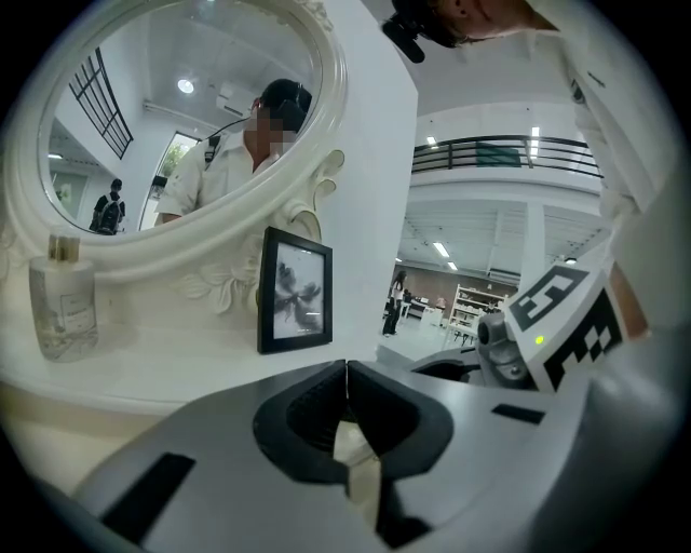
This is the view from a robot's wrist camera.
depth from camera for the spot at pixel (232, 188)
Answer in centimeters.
18.0cm

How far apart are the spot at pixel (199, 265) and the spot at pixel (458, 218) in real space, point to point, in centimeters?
377.1cm

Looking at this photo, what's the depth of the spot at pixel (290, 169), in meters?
0.200m

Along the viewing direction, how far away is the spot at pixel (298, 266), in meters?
0.221m

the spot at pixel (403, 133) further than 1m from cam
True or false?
false

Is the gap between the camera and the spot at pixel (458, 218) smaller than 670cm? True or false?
true

